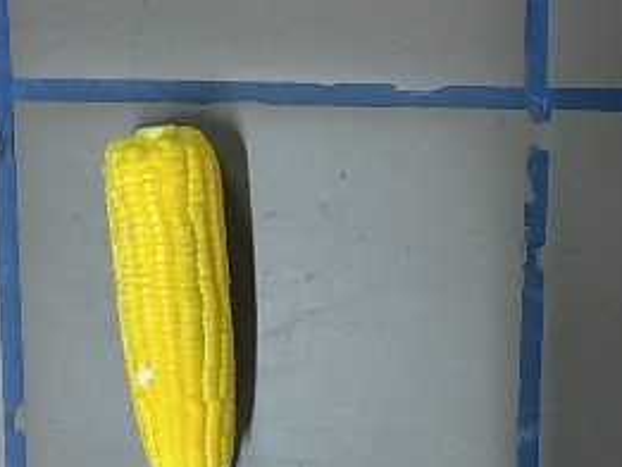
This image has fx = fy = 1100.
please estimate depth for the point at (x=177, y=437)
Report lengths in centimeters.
The camera is 48.7 cm from the point at (x=177, y=437).
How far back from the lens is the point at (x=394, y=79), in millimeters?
488 mm from the camera.
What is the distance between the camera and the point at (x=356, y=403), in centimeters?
Depth: 51.7 cm.
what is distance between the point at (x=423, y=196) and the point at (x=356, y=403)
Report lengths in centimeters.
Straight line: 10.3 cm.
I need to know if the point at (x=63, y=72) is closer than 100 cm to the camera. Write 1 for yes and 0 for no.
1
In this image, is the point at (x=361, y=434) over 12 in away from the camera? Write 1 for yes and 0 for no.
1
